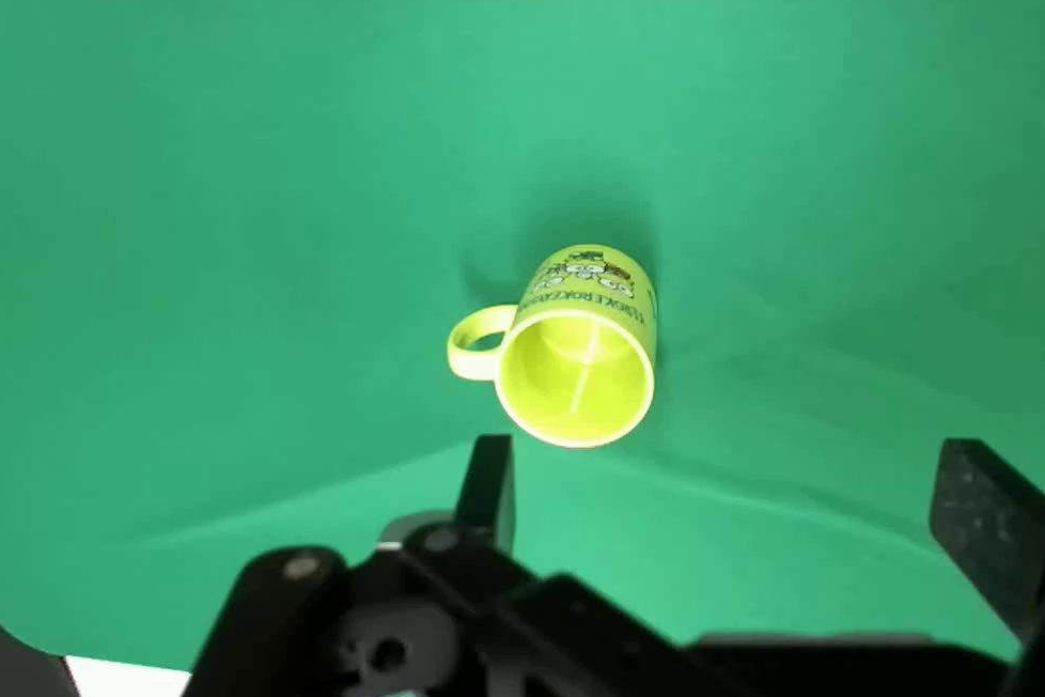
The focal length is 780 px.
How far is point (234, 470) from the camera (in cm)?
60.5
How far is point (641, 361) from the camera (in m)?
0.447
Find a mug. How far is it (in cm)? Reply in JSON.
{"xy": [581, 371], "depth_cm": 48.0}
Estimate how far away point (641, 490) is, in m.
0.574
